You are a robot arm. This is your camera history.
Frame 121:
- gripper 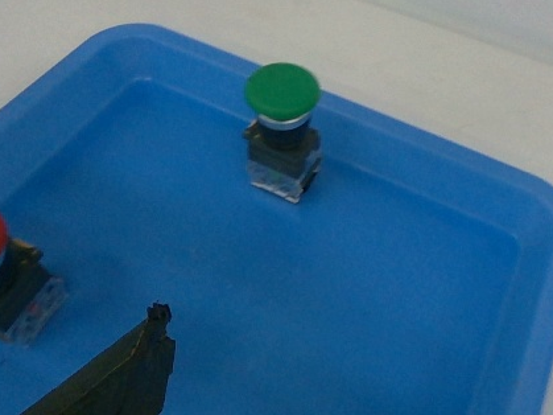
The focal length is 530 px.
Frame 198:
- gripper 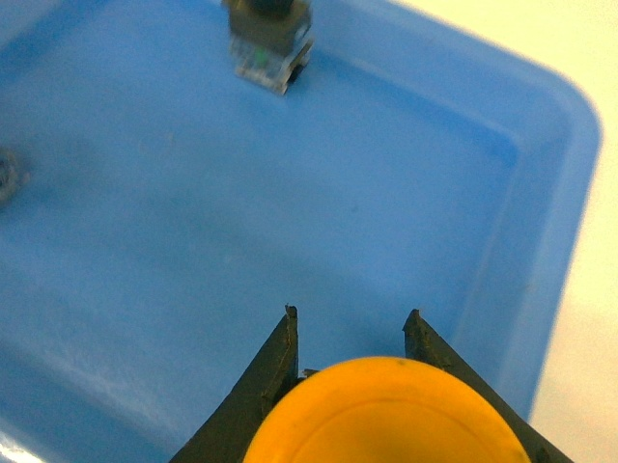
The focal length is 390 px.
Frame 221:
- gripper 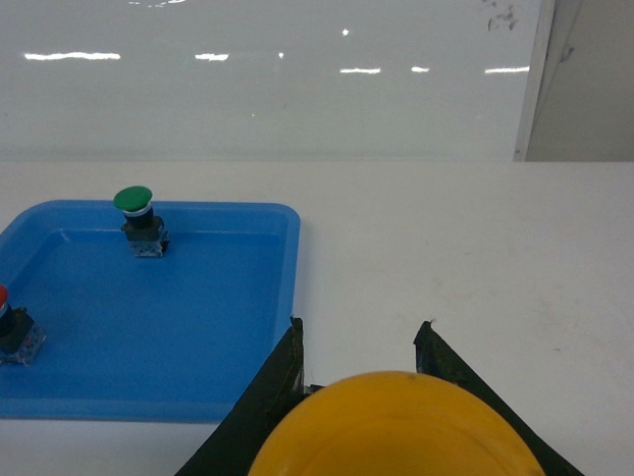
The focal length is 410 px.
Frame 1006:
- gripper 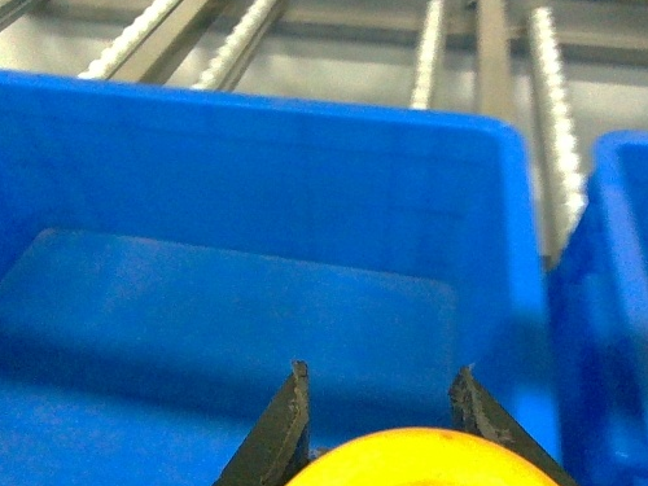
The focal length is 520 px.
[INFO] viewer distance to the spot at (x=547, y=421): 20.0 cm
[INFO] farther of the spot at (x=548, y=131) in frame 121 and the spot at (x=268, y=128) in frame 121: The spot at (x=548, y=131) in frame 121
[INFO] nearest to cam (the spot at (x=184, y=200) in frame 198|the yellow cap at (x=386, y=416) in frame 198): The yellow cap at (x=386, y=416) in frame 198
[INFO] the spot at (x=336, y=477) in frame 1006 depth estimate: 6.2 cm
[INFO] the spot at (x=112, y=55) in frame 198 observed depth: 21.8 cm
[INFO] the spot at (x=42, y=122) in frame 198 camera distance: 19.5 cm
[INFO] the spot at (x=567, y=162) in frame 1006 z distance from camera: 57.6 cm
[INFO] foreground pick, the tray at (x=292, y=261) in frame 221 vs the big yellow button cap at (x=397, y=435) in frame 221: The big yellow button cap
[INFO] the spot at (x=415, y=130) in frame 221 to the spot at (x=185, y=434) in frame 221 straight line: 51.2 cm
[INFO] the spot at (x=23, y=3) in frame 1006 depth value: 95.7 cm
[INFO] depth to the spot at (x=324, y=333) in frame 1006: 41.3 cm
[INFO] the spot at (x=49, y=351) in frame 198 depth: 15.4 cm
